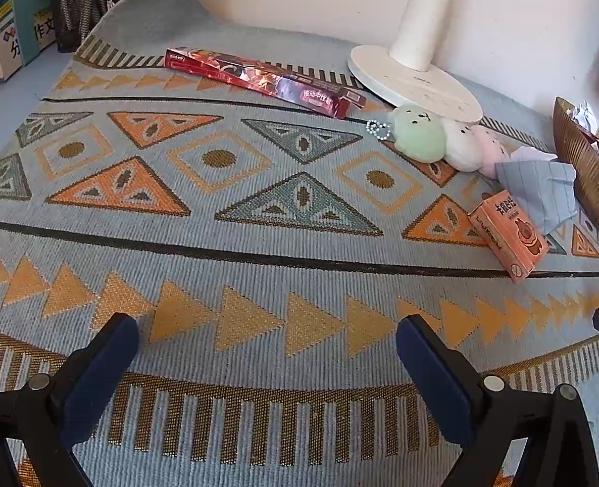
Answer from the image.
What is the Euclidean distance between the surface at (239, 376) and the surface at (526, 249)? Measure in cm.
17.6 cm

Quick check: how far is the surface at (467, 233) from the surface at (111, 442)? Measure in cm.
21.6 cm

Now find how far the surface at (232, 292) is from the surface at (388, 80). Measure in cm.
24.0 cm

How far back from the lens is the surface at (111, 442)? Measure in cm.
8.1 cm

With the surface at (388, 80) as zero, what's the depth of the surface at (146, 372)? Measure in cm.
-15.3 cm

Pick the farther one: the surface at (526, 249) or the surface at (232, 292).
The surface at (526, 249)

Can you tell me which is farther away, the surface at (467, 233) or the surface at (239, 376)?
The surface at (467, 233)

